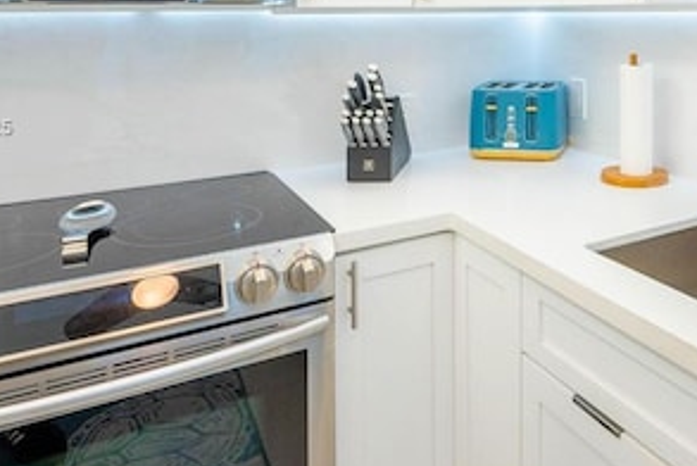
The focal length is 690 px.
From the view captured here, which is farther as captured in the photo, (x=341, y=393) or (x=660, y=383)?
(x=341, y=393)

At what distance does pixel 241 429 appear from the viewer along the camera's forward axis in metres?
1.48

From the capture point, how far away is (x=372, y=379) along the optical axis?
62.7 inches

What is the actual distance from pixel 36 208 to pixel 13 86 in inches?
11.7

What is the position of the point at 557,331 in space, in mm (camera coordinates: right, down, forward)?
(391, 181, 1263)

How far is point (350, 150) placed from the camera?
188 centimetres

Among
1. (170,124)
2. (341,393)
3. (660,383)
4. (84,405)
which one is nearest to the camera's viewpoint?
(660,383)

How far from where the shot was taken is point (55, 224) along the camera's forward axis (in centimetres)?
164

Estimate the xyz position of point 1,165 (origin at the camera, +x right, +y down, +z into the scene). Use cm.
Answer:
(-81, -18, 181)

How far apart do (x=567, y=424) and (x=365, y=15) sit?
1.31 meters

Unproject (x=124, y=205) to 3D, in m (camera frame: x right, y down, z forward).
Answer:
(-0.52, -0.08, 1.78)

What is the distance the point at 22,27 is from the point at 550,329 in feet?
4.66

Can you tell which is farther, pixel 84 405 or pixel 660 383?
pixel 84 405

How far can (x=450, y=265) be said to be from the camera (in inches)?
63.3

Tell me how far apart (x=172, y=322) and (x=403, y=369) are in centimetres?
53

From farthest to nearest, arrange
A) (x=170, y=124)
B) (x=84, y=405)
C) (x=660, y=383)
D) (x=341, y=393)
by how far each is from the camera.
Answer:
(x=170, y=124), (x=341, y=393), (x=84, y=405), (x=660, y=383)

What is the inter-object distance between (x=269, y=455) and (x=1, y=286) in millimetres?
595

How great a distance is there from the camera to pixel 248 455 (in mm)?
1501

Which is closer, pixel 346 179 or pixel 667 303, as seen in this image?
pixel 667 303

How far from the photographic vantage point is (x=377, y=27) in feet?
6.72

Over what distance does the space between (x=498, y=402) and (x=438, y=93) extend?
106 cm

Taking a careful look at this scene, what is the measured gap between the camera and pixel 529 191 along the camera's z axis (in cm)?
173

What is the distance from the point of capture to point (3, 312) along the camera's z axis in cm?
127
